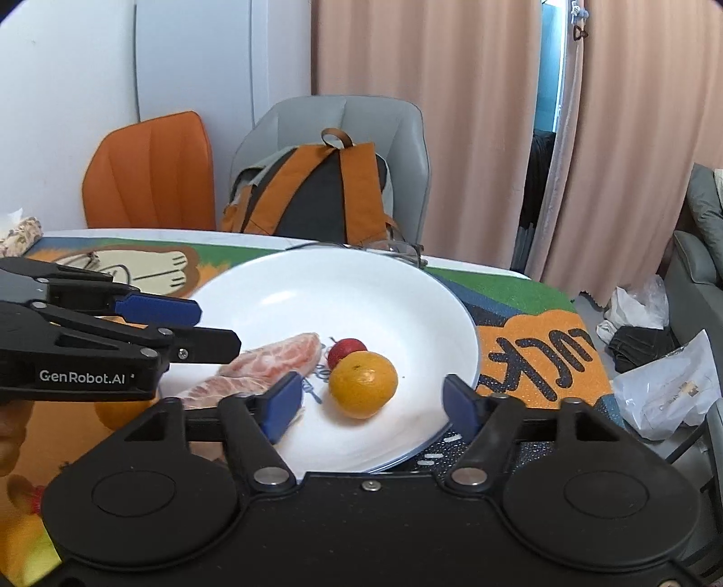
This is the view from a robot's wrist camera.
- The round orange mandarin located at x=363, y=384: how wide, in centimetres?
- 4.0 cm
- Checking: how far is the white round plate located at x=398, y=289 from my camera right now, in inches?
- 10.3 in
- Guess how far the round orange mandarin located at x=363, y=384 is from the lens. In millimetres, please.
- 173 mm
